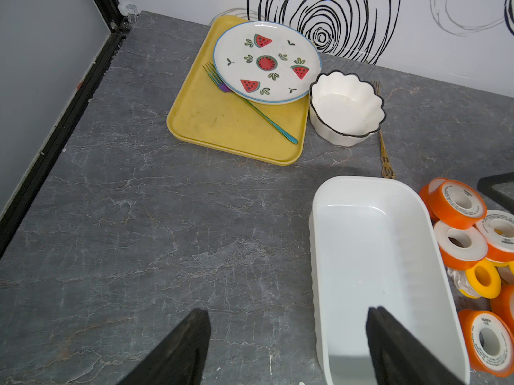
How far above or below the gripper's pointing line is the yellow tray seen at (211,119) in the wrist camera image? up: 2.8 cm
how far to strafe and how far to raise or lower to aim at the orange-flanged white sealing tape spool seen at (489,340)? right: 28.2 cm / down: 21.7 cm
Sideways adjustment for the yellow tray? left: 13.0 cm
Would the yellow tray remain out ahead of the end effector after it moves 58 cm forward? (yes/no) no
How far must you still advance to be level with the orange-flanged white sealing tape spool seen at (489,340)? 11.9 cm
